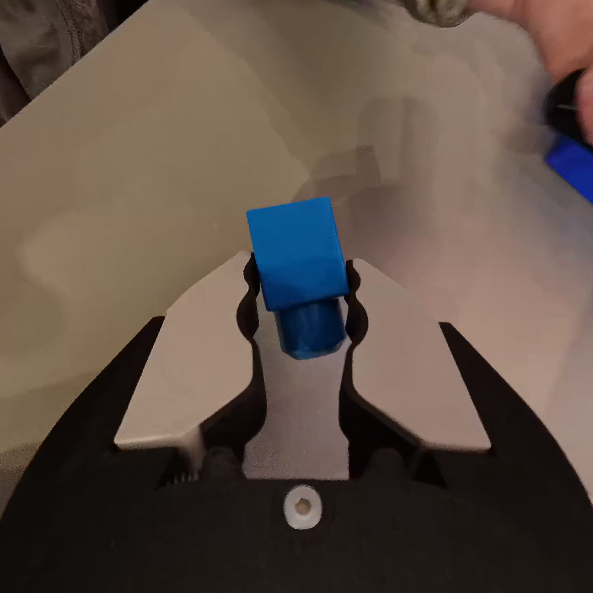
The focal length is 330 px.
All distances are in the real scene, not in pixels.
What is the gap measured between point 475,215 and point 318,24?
16.9 centimetres

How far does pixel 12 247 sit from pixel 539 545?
21.6 cm

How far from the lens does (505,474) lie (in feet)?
0.196

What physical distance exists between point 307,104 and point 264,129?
1.35 inches

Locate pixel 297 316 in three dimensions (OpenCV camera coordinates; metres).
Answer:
(0.001, 0.006, 0.119)

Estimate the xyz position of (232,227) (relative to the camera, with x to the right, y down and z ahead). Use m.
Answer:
(-0.037, -0.041, 0.186)

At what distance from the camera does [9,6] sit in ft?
0.558

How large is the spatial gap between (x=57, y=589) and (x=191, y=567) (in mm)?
17

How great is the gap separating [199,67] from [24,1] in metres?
0.092

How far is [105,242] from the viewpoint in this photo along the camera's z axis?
17.0cm

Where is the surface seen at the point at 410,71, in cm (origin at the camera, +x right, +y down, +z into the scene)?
(8.2, -16.2, 22.3)

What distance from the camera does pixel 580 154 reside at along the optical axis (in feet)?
0.721

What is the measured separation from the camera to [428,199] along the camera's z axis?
8.54 inches

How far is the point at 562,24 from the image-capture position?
0.122m

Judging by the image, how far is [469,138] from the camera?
0.230 meters

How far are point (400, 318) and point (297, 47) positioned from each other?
20.5cm

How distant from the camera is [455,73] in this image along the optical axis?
0.231m

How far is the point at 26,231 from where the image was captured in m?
0.162
